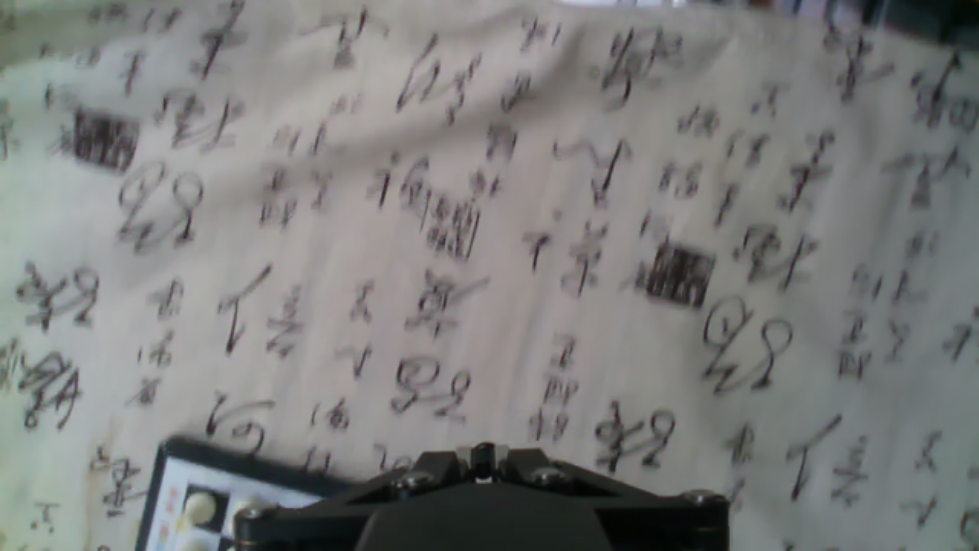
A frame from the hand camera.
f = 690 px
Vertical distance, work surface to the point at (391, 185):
0 inches
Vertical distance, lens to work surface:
14 inches
